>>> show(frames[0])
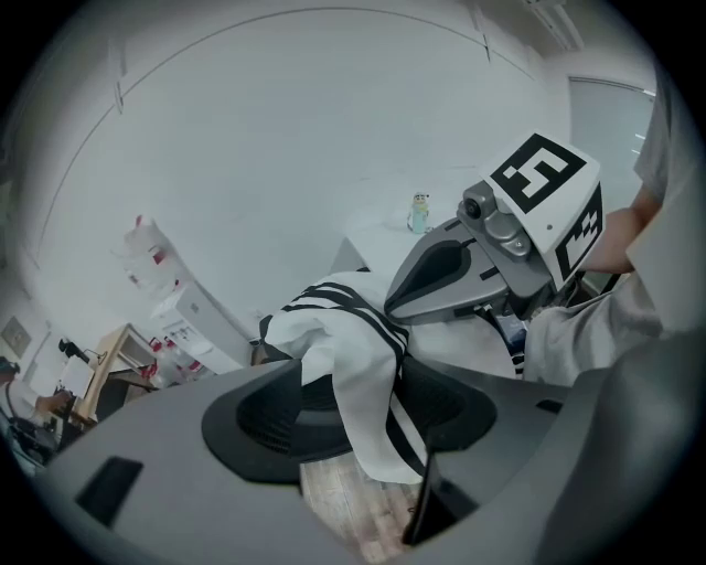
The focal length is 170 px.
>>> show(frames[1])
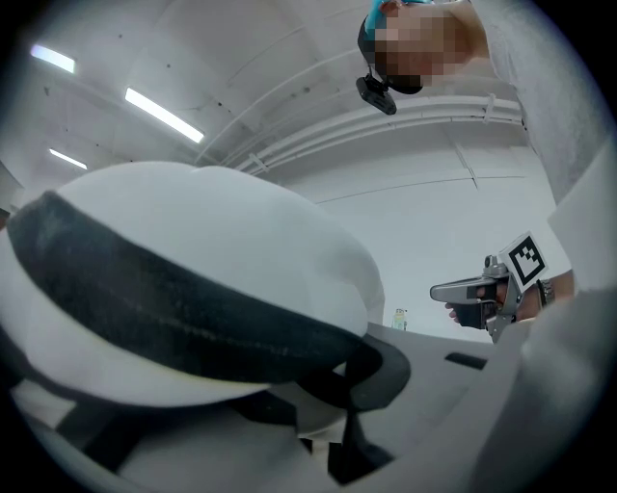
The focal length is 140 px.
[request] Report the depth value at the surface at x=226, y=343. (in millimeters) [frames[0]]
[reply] 1035
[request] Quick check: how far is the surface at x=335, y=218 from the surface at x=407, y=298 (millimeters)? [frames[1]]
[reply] 1094
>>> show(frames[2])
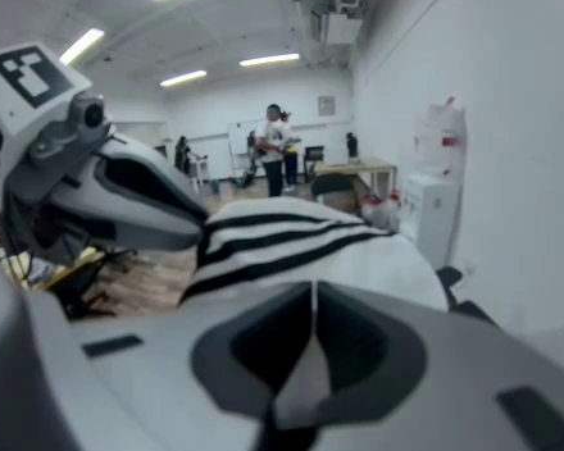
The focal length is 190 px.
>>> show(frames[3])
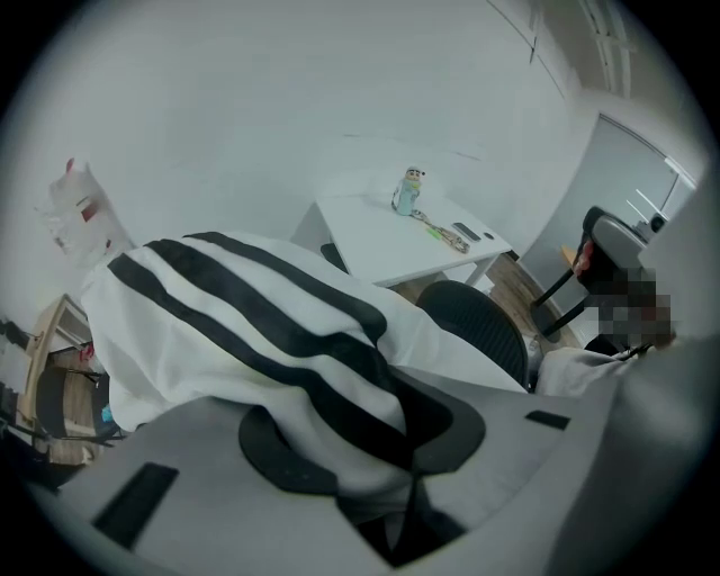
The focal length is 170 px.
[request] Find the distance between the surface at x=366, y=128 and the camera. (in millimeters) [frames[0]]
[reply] 704
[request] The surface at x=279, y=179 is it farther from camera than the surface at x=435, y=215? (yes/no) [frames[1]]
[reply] Yes.
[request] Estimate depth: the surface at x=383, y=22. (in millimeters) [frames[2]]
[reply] 1321
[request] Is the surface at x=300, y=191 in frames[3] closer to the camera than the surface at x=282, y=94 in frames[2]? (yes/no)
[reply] Yes.
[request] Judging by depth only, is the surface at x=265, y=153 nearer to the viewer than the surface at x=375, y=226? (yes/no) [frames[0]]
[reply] Yes.
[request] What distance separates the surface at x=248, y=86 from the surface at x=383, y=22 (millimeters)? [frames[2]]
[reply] 3980
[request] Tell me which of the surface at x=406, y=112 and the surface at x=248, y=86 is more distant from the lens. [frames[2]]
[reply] surface at x=248, y=86
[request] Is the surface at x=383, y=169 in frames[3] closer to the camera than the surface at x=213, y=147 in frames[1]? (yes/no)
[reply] Yes.
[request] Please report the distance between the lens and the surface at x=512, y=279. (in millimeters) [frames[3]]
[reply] 1672
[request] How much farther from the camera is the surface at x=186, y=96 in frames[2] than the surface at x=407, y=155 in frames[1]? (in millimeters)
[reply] 3426
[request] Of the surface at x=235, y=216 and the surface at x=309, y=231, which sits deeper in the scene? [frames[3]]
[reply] surface at x=309, y=231
